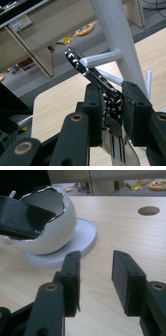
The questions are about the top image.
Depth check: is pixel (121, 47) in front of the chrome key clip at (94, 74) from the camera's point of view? nope
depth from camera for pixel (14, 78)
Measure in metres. 2.146 metres
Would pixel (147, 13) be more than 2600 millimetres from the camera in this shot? nope
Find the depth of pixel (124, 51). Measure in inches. 4.7 inches
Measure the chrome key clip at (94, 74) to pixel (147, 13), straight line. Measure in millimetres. 2042 millimetres
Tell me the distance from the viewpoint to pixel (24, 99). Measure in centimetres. 172.2 centimetres
